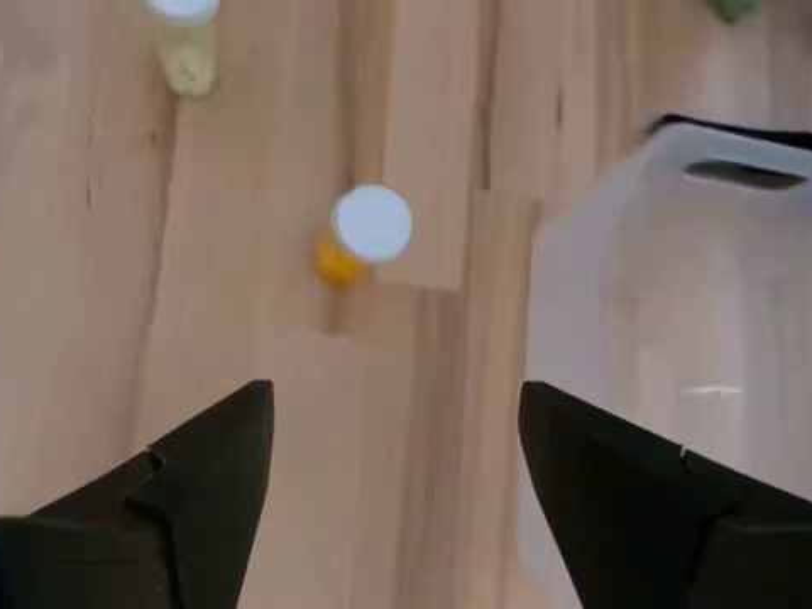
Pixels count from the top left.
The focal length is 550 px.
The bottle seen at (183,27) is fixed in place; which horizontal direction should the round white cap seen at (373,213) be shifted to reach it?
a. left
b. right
a.

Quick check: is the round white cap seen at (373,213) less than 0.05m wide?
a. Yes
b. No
a.

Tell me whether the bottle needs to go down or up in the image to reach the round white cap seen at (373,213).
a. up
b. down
b.

